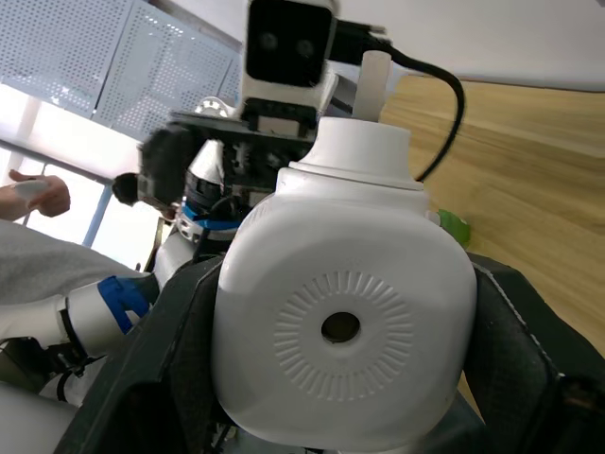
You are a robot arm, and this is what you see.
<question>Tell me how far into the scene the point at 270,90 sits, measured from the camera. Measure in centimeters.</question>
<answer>19cm, roughly.</answer>
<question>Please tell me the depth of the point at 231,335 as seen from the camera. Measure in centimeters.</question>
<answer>Maybe 8cm.</answer>
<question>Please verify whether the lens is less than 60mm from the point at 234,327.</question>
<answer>No</answer>
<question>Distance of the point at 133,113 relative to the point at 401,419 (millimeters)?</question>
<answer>approx 1308mm</answer>
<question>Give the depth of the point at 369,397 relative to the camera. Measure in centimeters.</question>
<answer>About 8cm from the camera.</answer>
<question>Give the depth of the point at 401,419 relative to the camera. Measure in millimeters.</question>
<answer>82mm from the camera.</answer>
